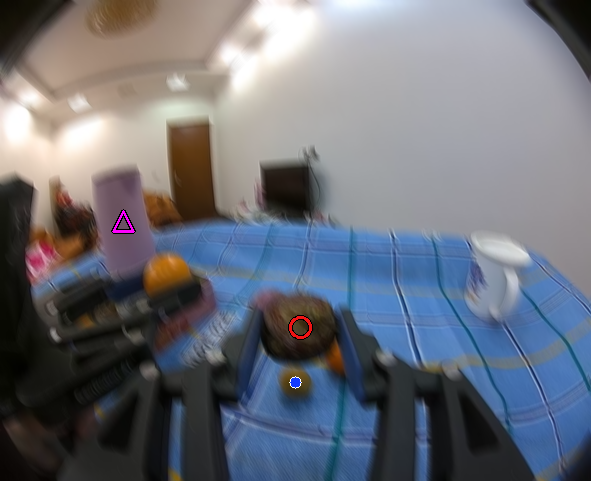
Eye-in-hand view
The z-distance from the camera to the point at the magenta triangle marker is 36.5 centimeters.
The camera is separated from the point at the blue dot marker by 16.6 centimeters.
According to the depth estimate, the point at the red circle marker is 10.5 centimeters from the camera.
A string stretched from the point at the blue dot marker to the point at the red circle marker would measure 9.3 centimeters.
